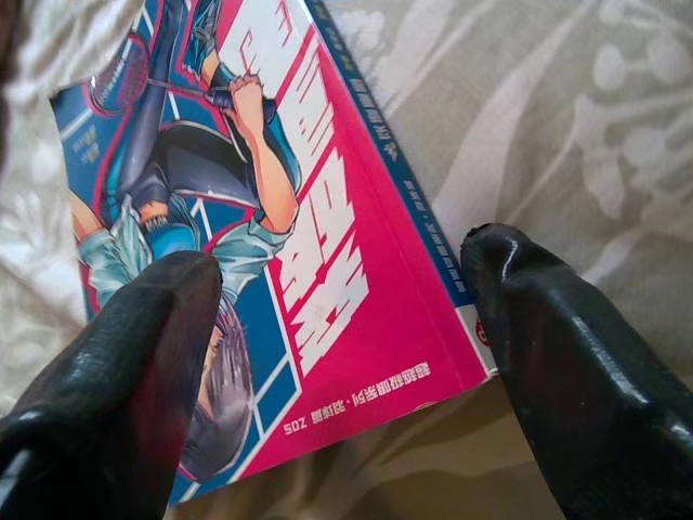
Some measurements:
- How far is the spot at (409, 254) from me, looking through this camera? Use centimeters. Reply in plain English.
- The z-distance from the camera to the spot at (409, 254) is 9.9 centimeters.
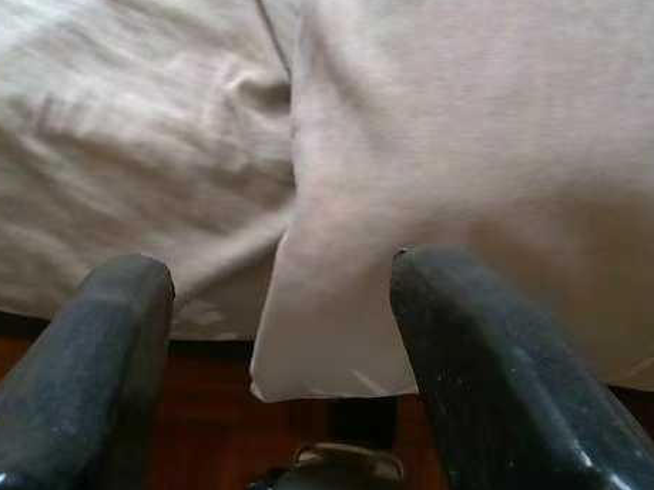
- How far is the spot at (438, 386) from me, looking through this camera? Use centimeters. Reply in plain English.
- The z-distance from the camera to the spot at (438, 386) is 8.7 centimeters.
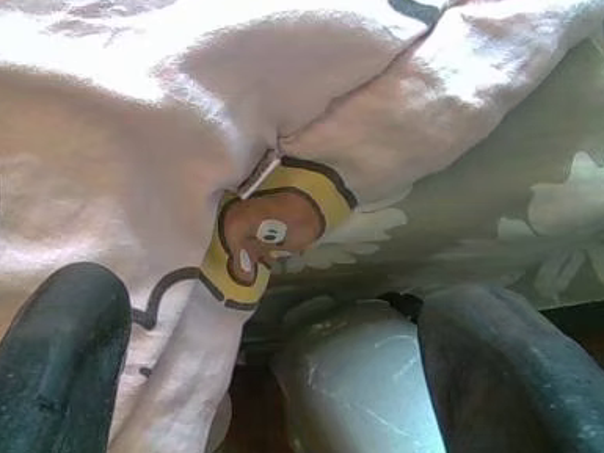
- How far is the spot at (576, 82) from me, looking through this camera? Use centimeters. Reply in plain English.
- The z-distance from the camera to the spot at (576, 82) is 26.2 centimeters.
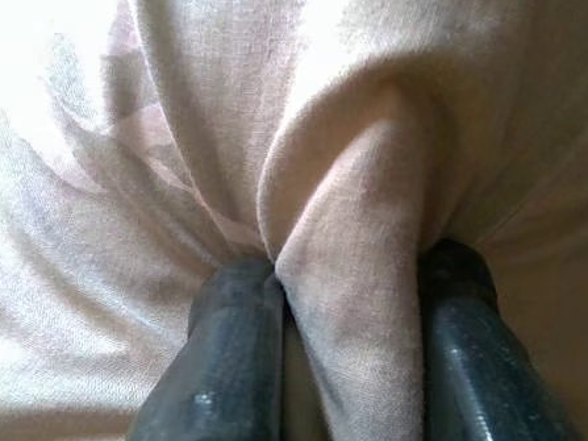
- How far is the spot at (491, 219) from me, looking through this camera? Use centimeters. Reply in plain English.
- The z-distance from the camera to the spot at (491, 219) is 8.6 centimeters.
